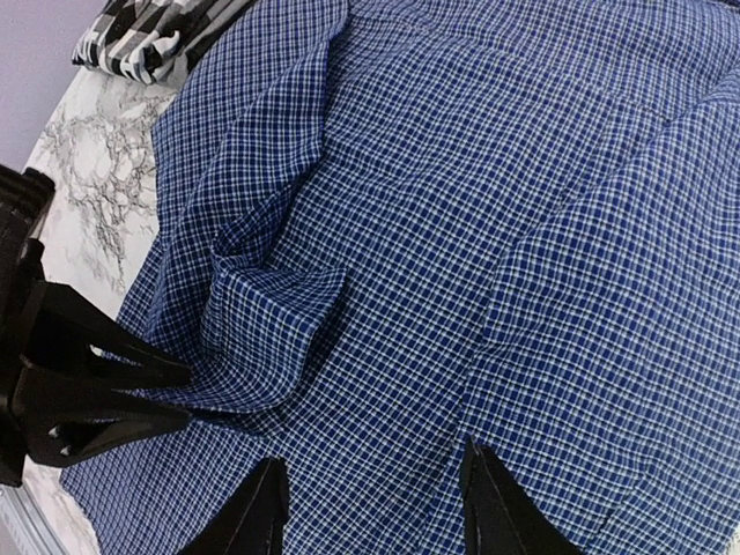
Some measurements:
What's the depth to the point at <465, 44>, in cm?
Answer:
Its depth is about 22.8 centimeters.
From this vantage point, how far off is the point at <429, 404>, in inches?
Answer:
Estimated at 7.4 inches.
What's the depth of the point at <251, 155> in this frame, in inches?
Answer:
It's 8.7 inches away.
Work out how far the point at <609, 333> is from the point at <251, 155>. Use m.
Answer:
It comes to 0.215 meters.
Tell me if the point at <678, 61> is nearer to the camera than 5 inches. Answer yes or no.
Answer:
No
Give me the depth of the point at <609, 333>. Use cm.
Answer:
The camera is 16.2 centimeters from the point at <609, 333>.
